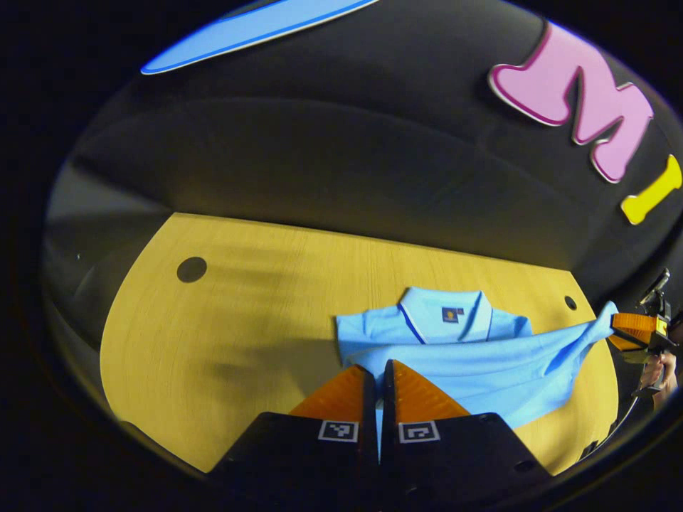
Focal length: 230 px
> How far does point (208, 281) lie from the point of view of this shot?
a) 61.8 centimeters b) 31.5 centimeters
b
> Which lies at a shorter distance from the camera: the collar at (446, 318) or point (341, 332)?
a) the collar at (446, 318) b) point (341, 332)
b
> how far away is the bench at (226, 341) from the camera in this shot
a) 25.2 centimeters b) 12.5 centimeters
a
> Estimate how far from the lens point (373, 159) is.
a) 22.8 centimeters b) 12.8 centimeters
a
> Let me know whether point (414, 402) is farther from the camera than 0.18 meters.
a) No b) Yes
a
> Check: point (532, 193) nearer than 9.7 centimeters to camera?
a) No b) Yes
a
